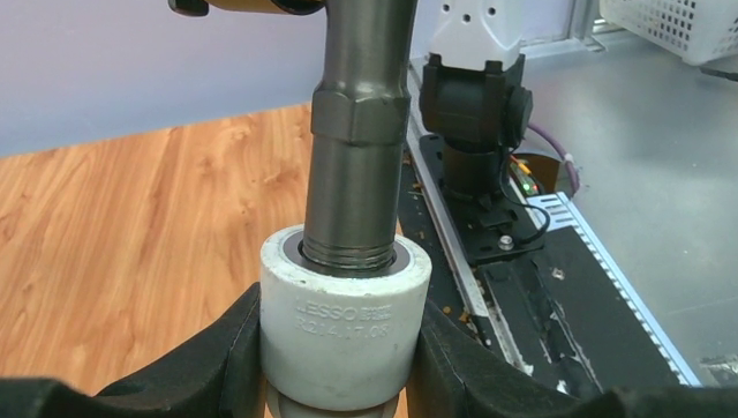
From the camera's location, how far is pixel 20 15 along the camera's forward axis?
62.1 centimetres

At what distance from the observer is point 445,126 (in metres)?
0.42

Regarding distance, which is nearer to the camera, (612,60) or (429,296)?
(429,296)

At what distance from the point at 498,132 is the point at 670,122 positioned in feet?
0.94

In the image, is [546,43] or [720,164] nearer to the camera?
[720,164]

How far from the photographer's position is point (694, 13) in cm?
61.4

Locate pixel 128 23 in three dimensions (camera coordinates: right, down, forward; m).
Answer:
(-0.317, -0.243, 0.651)

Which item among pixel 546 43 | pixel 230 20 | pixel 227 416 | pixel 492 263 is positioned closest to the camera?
pixel 227 416

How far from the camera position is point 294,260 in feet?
0.33

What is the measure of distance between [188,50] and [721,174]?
65.2 cm

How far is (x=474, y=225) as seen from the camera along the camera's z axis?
0.47 metres

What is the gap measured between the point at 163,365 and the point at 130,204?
1.714 ft

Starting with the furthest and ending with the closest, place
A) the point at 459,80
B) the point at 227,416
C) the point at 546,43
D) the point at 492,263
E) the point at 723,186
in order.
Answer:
the point at 546,43 → the point at 723,186 → the point at 492,263 → the point at 459,80 → the point at 227,416

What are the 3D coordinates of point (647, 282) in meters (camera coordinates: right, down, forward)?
(0.227, 0.060, 0.410)

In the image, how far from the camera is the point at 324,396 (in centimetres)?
9.9

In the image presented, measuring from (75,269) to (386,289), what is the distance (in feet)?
1.60

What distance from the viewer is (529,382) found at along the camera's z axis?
85 millimetres

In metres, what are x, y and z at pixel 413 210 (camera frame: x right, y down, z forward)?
(0.045, 0.002, 0.517)

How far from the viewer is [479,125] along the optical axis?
1.343ft

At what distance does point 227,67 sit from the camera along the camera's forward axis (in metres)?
0.71

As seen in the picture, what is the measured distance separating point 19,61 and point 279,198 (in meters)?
0.43

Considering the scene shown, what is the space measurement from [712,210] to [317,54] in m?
0.52
